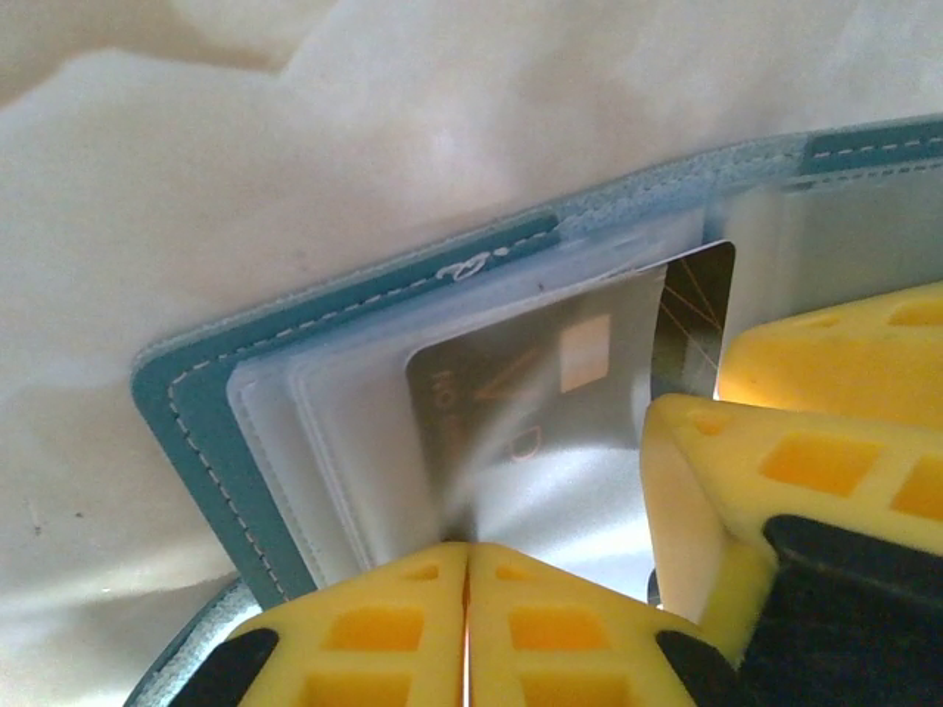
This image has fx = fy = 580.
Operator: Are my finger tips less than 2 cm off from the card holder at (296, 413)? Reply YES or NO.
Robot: NO
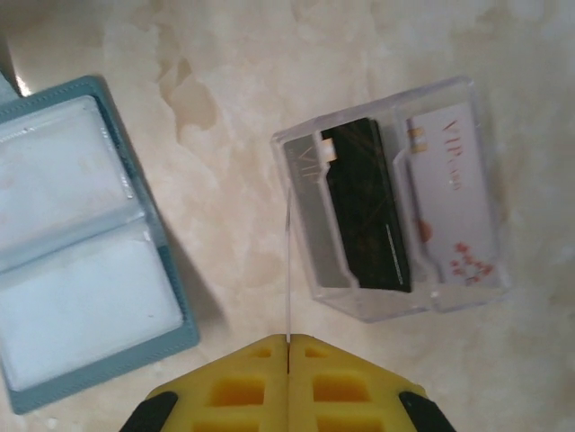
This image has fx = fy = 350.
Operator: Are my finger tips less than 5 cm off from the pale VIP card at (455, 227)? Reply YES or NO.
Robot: NO
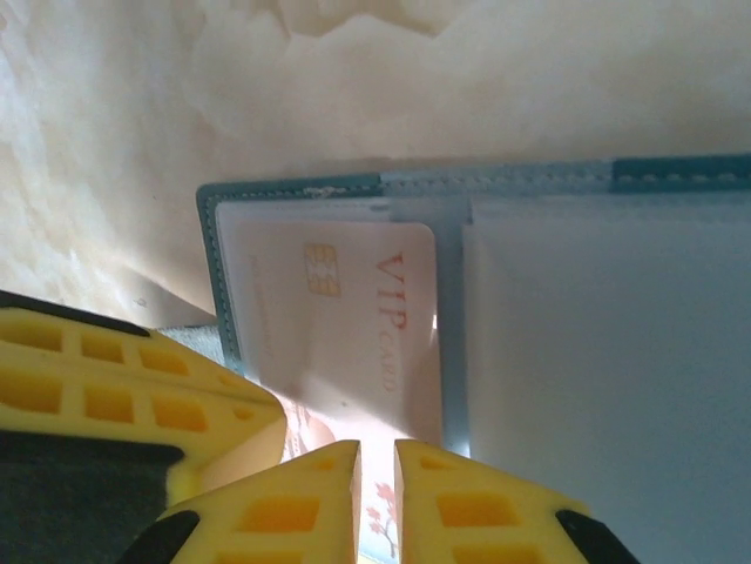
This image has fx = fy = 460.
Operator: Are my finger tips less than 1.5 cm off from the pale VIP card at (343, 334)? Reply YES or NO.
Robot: NO
